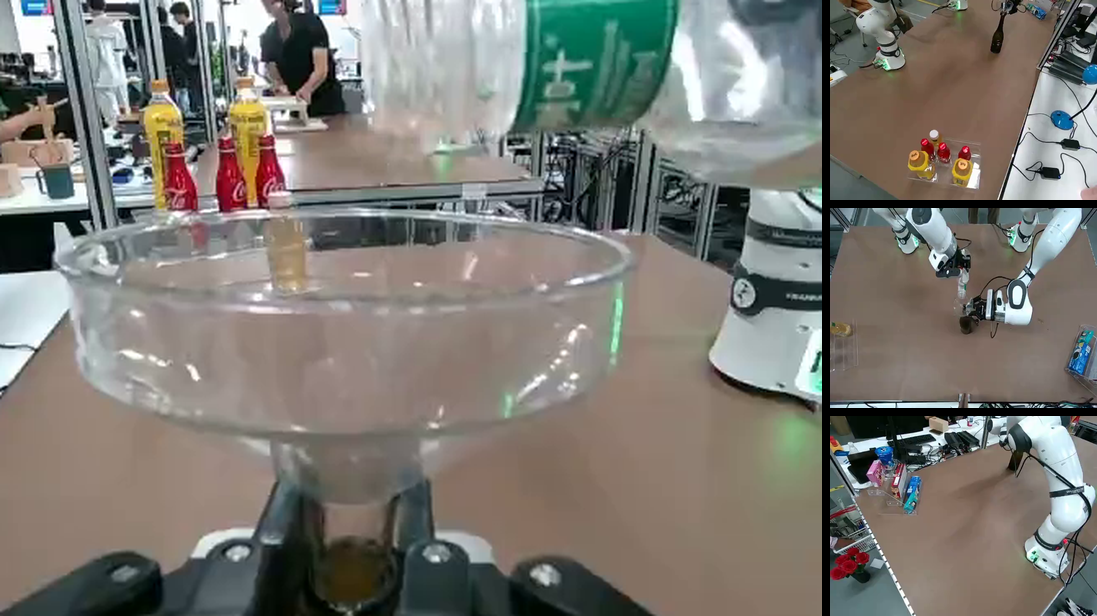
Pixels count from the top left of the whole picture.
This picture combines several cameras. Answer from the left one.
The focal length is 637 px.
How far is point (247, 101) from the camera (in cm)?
112.4
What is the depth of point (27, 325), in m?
1.040
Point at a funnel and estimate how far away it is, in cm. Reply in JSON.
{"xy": [355, 345], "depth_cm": 10.1}
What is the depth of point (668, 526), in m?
0.567
